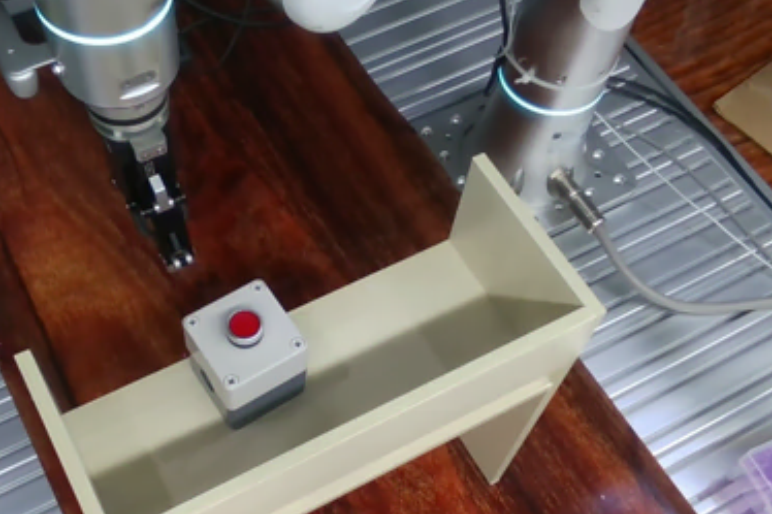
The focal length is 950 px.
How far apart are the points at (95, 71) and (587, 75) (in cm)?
56.4
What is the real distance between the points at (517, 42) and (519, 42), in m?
0.005
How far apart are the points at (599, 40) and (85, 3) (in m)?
0.566
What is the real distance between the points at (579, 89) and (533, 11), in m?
0.105
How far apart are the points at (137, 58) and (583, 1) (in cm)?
47.1
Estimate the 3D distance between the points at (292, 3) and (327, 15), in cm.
2.6
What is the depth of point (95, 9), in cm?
64.8
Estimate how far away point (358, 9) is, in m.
0.655
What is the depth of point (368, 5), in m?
0.663
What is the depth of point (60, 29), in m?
0.676
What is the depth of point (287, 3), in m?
0.632
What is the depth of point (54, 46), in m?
0.701
